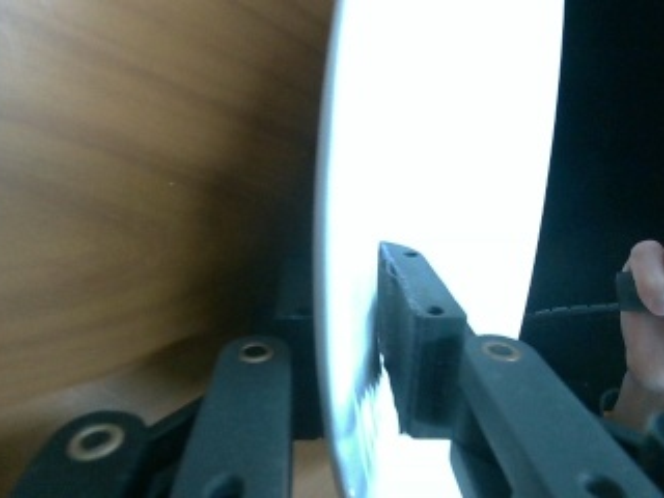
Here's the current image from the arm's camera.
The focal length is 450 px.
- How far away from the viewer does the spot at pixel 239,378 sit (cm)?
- Approximately 6.3 centimeters
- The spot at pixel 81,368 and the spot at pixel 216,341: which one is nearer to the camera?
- The spot at pixel 81,368
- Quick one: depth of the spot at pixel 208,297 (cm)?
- Approximately 9.1 centimeters
